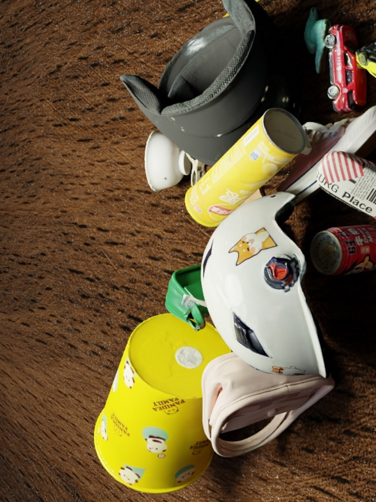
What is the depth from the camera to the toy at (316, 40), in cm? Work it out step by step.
Opposite edges: (313, 8), (318, 73)
True span across the line of sight ≈ 9.5 cm
Apparent span = √((318 - 313)² + (73 - 8)²) = 65 px
Focal length ≈ 640 px
Depth = focal length × true span / apparent span = 640 × 9.5 / 65 = 93.5 cm
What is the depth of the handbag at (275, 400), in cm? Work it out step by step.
Opposite edges: (201, 385), (333, 384)
True span across the line of sight ≈ 21.0 cm
Apparent span = √((333 - 201)² + (385 - 384)²) = 132 px
Depth = focal length × true span / apparent span = 640 × 21.0 / 132 = 101.8 cm
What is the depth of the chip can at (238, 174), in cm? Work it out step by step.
Opposite edges: (296, 118), (195, 220)
True span across the line of sight ≈ 20.1 cm
Apparent span = √((296 - 195)² + (220 - 118)²) = 144 px
Depth = focal length × true span / apparent span = 640 × 20.1 / 144 = 89.3 cm
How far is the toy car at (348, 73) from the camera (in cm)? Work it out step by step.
Opposite edges: (342, 24), (348, 112)
True span across the line of sight ≈ 12.2 cm
Apparent span = √((348 - 342)² + (112 - 24)²) = 88 px
Depth = focal length × true span / apparent span = 640 × 12.2 / 88 = 88.7 cm
